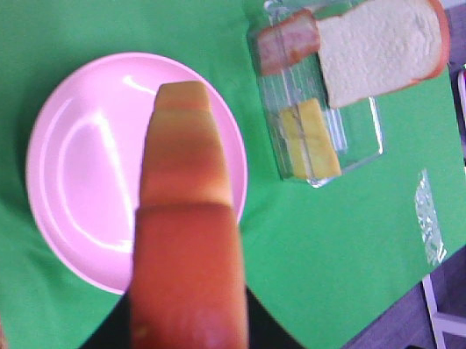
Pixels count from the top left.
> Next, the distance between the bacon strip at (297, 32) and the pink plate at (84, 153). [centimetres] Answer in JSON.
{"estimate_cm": 23.5}
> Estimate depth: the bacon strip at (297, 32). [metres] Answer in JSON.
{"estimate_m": 0.420}
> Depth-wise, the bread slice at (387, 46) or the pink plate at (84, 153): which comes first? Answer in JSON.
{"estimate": "pink plate"}
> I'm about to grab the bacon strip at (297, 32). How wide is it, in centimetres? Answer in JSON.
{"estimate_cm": 6.2}
